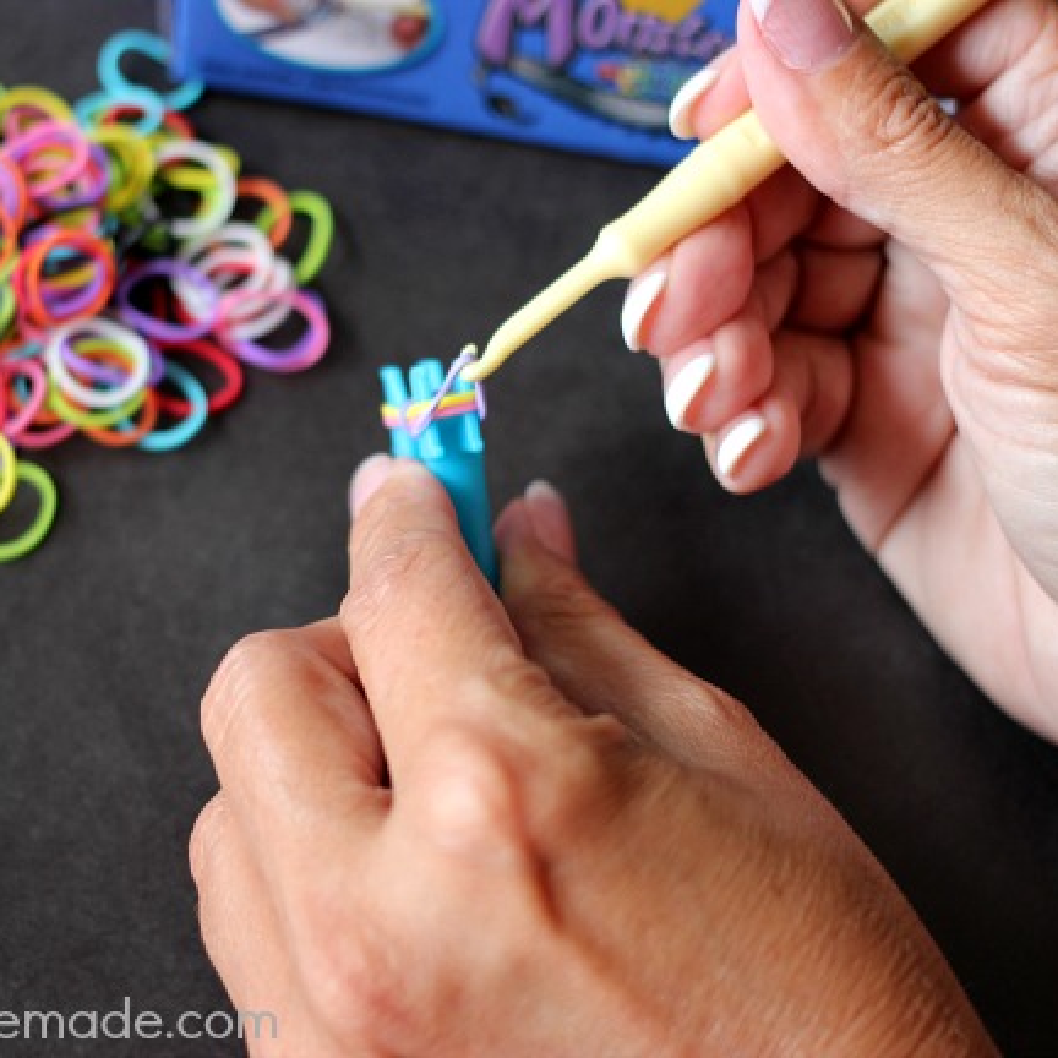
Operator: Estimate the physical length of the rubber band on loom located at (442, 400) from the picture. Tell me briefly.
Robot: My estimate is 15 mm.
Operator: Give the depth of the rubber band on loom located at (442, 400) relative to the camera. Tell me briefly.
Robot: It's roughly 291 mm from the lens.
